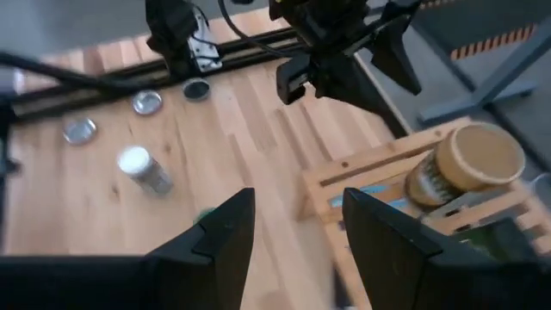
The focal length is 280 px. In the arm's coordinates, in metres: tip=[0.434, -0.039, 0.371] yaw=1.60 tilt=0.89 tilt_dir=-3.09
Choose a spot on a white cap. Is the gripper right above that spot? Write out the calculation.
White cap: at (134, 160)
Going straight down, the gripper lands at: (287, 287)
Offset right in the image: about -0.224 m
Offset up in the image: about 0.163 m
Image right, in the arm's axes = (cos(yaw), sin(yaw)) = (cos(1.60), sin(1.60)) = (-0.029, 1.000)
Image up, in the arm's axes = (-sin(yaw), cos(yaw)) = (-1.000, -0.029)
Move = offset right * image right + offset up * image up = -0.224 * (-0.029, 1.000) + 0.163 * (-1.000, -0.029) = (-0.157, -0.229) m
Target = tip + move = (0.434, -0.039) + (-0.157, -0.229) = (0.277, -0.268) m
Distance to move = sqrt((-0.157)^2 + (-0.229)^2) = 0.278 m
Lined up (within 0.02 m)? 0.278 >= 0.02, so no
